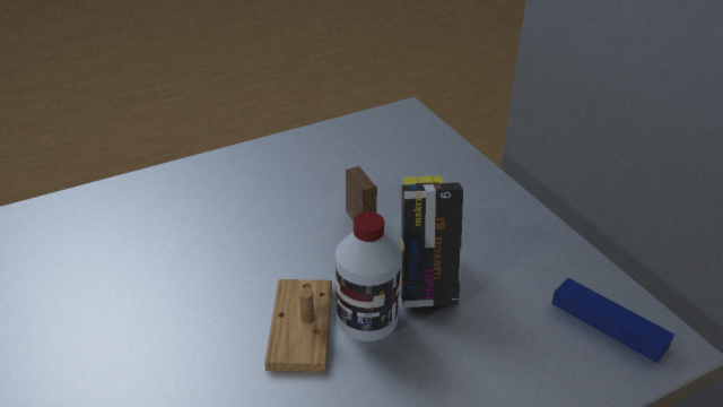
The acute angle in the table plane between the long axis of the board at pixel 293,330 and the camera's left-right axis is 89 deg.
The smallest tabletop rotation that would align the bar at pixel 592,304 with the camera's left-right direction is 43 deg.
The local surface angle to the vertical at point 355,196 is 0 deg.
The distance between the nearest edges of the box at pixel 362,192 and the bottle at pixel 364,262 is 4 inches.
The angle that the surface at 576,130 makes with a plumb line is 0 deg.
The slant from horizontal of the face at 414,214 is 74 deg.
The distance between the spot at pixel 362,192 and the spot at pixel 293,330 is 8 inches.
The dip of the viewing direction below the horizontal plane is 38 deg.
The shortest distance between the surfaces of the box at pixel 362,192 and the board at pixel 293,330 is 4 inches.
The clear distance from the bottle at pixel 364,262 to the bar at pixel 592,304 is 7 inches.
